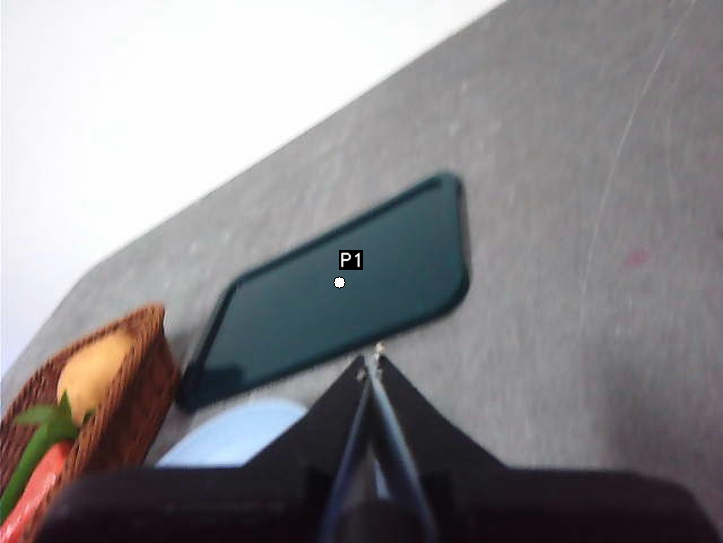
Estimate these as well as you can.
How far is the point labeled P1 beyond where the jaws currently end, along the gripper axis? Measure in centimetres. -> 27.1
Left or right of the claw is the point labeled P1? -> left
